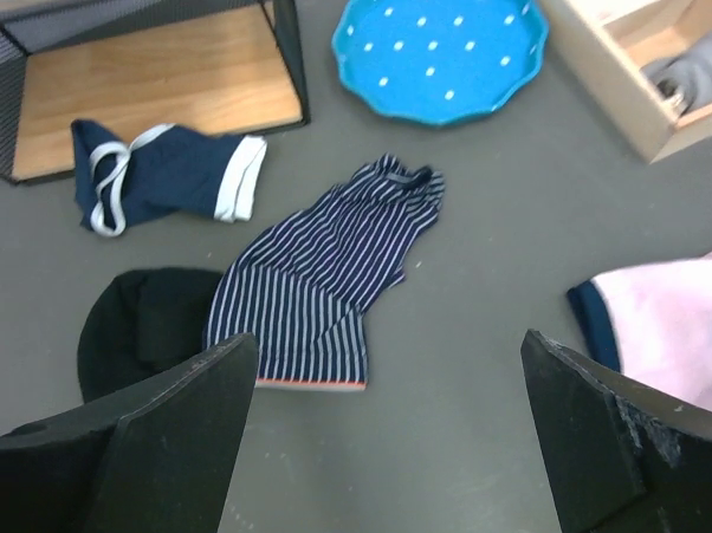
find the forward offset of the navy-and-white striped garment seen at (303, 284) from the fingertips along the gripper's axis
Answer in mm. No need to be exact.
Answer: 151 mm
Quick sanity check: is the plate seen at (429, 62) closer than 200 mm to the end effector tips? True or false?
Answer: False
Please tell me the depth of the black cloth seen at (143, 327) as seen from the camera. Answer in mm. No need to be exact.
Answer: 315 mm
Sideways, where's the black cloth compared to the fingertips? Answer in mm. No need to be exact.
Answer: Left by 167 mm
Which way is the navy-and-white striped garment from the gripper, left or right?
Answer: Left
